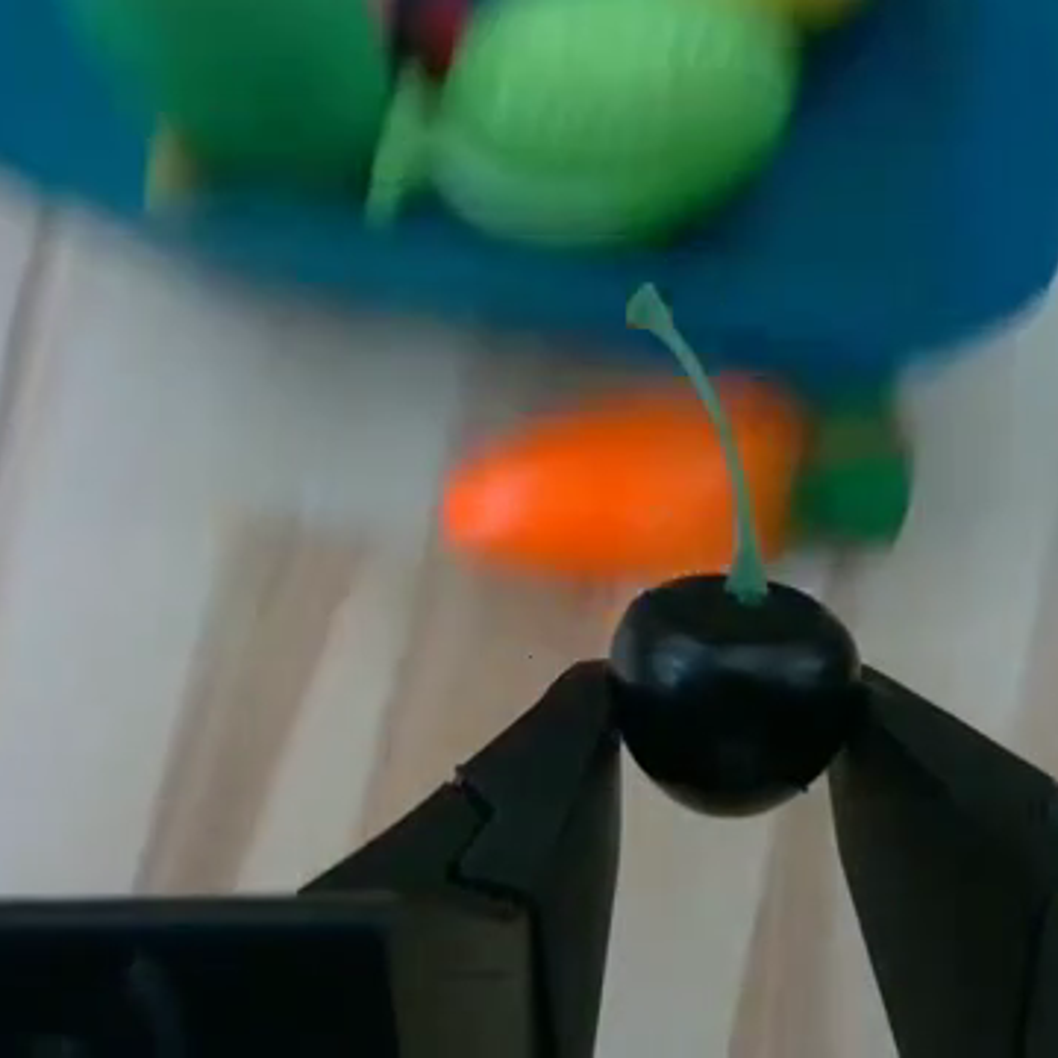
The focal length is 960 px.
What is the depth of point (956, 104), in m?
0.216
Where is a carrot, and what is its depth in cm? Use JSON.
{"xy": [598, 498], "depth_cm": 20.4}
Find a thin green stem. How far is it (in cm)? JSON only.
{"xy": [747, 583], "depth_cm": 9.6}
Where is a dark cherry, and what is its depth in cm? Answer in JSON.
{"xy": [733, 671], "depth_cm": 8.7}
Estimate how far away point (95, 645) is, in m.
0.242
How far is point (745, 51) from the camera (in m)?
0.199
